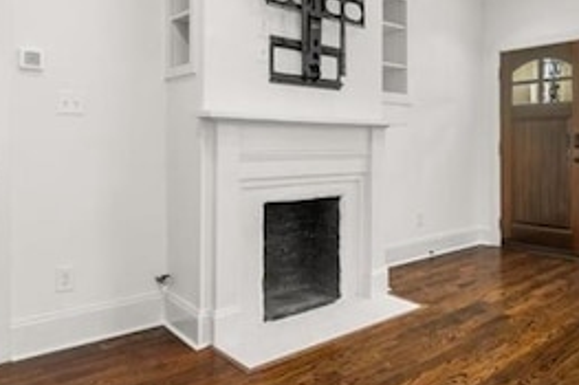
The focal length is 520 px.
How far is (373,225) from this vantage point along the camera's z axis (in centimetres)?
358

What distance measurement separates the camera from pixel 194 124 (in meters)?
3.02

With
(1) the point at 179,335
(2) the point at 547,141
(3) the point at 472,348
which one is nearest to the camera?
(3) the point at 472,348

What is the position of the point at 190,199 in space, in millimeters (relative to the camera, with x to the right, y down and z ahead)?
(-497, 30, 3095)

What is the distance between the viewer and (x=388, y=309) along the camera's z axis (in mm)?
3325

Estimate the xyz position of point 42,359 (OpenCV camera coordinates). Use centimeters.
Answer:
(-117, 83, 295)

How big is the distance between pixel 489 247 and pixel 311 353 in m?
3.08

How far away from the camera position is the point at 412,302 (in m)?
3.46

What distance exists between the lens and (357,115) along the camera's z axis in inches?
139

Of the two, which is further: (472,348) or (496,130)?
(496,130)

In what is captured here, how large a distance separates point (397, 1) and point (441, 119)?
3.91ft

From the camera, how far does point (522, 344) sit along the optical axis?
2628mm

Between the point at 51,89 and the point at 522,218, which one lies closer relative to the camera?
the point at 51,89

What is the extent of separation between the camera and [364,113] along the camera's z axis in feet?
11.7

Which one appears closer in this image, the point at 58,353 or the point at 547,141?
the point at 58,353

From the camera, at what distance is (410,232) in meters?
4.75

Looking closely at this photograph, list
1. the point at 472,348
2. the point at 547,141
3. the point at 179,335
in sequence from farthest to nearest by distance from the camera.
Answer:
1. the point at 547,141
2. the point at 179,335
3. the point at 472,348

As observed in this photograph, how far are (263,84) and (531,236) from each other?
3.26 meters

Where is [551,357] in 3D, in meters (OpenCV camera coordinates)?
(1.33, 0.83, 2.44)

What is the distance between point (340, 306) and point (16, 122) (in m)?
2.07

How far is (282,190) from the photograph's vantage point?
3256 mm

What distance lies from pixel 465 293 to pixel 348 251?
2.95 ft

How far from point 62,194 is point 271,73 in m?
1.29
